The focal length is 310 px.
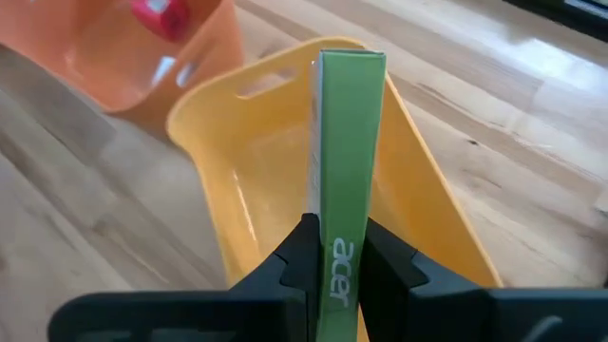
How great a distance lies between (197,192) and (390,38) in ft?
0.757

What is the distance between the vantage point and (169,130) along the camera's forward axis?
19.9 cm

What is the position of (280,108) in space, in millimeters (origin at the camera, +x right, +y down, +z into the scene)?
(-24, -52, 253)

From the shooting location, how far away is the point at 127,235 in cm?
26.5

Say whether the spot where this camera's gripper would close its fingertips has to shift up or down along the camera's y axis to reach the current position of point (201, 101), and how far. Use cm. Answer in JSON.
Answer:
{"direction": "up", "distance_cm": 6.7}

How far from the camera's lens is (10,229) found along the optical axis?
0.279 metres

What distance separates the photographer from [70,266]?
262mm

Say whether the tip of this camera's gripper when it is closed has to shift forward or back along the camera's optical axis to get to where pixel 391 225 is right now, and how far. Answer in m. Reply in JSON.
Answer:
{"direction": "forward", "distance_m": 0.129}

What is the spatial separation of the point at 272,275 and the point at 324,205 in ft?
0.075

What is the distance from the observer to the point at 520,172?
0.244 meters

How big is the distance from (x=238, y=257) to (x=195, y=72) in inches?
5.69

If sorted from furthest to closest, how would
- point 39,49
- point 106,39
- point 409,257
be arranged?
point 106,39 → point 39,49 → point 409,257

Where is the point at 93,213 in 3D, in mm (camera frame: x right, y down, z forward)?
(-195, 37, 275)

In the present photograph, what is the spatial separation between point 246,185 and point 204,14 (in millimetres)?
197

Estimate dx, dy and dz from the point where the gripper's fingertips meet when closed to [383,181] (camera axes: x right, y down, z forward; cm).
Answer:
(4.8, -1.1, 13.9)

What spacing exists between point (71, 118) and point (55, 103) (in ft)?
0.099

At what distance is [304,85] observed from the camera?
0.791 feet

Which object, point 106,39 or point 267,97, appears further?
point 106,39

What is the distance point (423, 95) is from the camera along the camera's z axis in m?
0.274

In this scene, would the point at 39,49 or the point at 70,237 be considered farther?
the point at 39,49

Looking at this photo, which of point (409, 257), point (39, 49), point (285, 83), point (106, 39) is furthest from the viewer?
point (106, 39)

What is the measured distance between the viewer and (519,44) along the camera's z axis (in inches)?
10.97

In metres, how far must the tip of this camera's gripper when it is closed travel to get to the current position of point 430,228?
0.114

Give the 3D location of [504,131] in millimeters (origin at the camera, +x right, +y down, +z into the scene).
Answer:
(162, -34, 255)

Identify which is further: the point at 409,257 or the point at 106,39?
the point at 106,39

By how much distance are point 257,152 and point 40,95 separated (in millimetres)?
253

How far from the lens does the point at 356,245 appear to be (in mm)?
81
